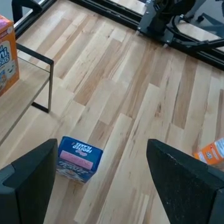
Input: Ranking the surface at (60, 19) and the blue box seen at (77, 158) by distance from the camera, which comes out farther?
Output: the surface at (60, 19)
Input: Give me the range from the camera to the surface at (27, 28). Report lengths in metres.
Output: approximately 0.596 m
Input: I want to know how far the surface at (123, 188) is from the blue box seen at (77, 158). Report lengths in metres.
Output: approximately 0.176 m
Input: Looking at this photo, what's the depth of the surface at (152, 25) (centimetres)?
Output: approximately 70.7 cm
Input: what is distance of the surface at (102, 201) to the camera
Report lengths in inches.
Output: approximately 16.5 in
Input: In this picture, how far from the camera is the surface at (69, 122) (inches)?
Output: approximately 19.1 in
